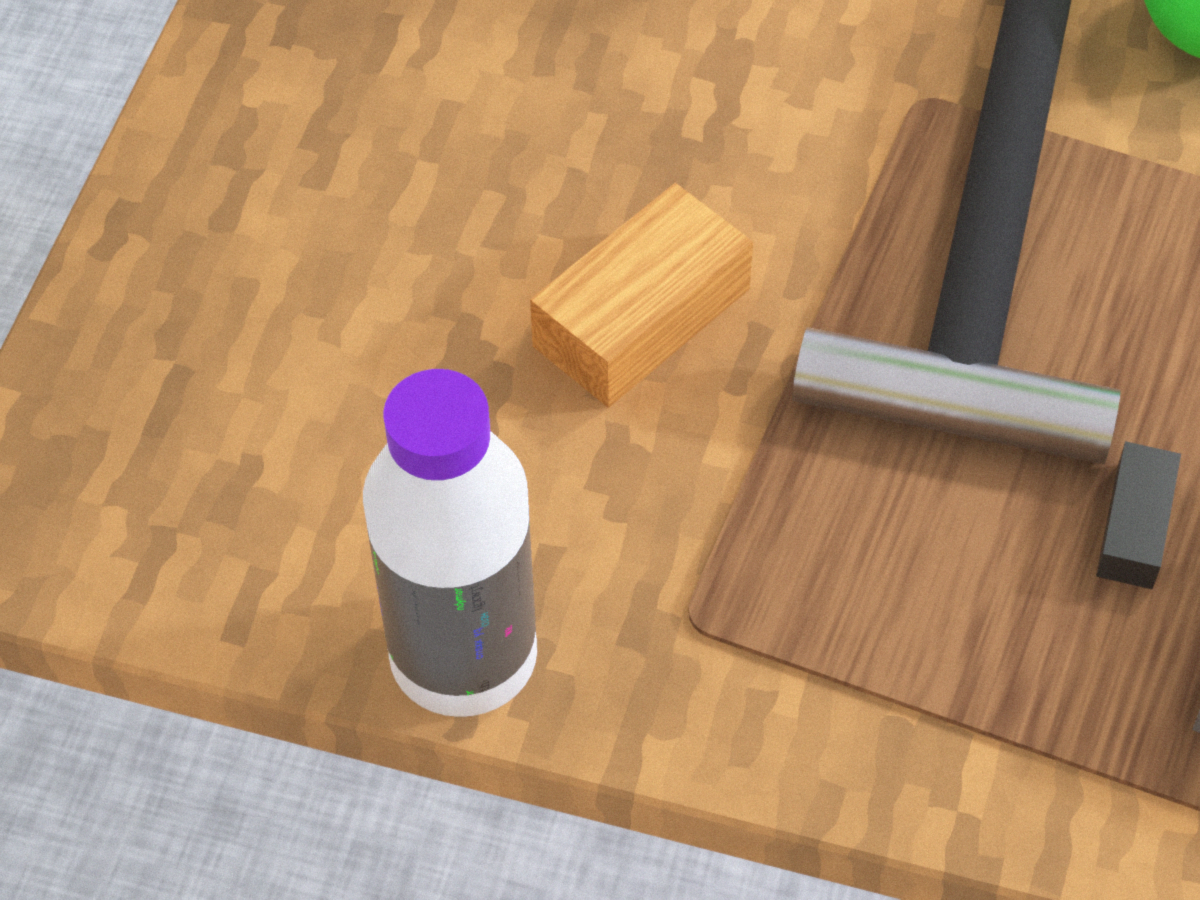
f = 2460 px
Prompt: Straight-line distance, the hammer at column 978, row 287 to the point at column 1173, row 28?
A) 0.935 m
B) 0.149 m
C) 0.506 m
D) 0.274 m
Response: B)

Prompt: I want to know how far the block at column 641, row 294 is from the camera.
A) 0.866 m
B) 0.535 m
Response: A)

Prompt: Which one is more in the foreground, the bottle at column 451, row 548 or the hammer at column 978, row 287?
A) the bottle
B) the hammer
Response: A)

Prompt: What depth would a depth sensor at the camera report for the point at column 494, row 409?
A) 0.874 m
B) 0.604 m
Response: A)

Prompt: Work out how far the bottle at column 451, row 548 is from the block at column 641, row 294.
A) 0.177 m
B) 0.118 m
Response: A)

